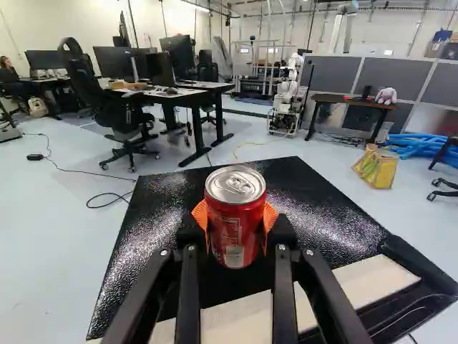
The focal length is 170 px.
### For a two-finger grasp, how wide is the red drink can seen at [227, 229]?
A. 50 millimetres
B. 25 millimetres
A

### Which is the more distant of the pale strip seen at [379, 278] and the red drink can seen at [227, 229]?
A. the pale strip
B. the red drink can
A

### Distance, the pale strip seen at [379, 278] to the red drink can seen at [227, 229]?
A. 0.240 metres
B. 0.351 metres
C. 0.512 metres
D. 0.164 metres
A

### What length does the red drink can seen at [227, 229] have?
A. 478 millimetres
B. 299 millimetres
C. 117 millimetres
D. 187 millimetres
C

